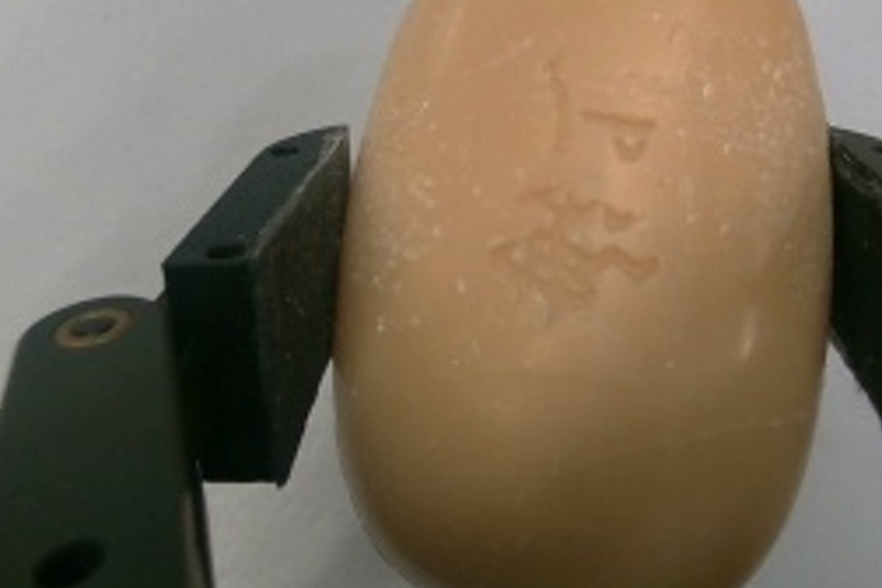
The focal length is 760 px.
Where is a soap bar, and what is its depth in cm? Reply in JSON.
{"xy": [586, 239], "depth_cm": 7.7}
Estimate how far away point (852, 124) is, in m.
0.156
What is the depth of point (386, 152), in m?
0.090
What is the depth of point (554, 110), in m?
0.082
